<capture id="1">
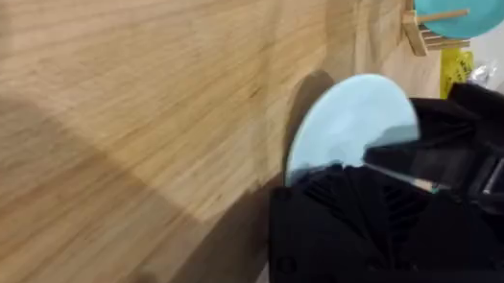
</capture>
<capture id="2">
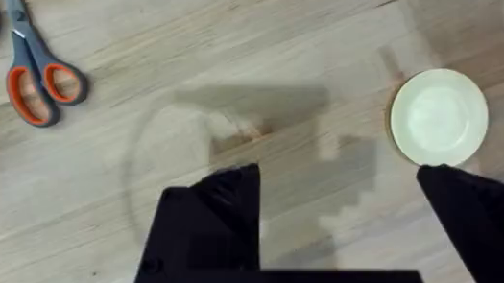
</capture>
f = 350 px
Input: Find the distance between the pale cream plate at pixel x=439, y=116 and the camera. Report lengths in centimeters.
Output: 40.1 cm.
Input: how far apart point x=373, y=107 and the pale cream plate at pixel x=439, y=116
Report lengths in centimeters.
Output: 7.6 cm.
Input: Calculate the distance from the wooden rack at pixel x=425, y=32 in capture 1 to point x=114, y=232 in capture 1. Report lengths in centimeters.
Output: 49.7 cm.
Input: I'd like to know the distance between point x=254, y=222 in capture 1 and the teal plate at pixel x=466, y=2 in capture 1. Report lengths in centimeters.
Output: 43.0 cm.
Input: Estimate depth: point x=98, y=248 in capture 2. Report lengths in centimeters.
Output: 40.0 cm.
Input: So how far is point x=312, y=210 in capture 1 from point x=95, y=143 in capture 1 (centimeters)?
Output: 9.4 cm.
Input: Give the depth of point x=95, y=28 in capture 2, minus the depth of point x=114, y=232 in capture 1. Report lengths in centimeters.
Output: 29.4 cm.
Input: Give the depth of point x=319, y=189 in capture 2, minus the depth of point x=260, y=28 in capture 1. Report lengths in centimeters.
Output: 24.6 cm.
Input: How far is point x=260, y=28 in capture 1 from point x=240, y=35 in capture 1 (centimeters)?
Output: 1.7 cm.
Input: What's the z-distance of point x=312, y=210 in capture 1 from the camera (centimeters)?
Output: 15.1 cm.
